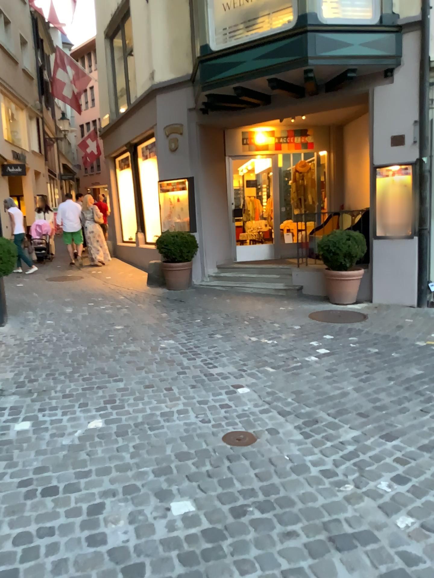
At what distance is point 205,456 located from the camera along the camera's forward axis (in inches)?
105

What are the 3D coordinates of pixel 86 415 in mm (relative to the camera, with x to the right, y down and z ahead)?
(-870, 889, 3199)

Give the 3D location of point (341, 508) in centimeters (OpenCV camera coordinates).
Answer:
(56, 101, 215)

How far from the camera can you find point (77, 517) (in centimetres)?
212

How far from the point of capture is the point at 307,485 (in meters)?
2.34

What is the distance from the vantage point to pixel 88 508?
86.2 inches

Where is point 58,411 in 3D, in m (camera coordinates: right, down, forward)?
(-1.08, 0.88, 3.28)

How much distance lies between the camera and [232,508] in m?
2.17

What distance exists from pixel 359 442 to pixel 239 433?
2.30 feet

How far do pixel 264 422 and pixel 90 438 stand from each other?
109 cm

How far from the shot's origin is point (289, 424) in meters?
3.03

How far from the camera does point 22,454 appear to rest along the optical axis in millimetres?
2689

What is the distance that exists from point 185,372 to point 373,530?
2.27 metres

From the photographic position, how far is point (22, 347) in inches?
191

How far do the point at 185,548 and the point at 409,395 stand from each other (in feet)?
7.07

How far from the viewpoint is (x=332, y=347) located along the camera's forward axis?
4.62 m
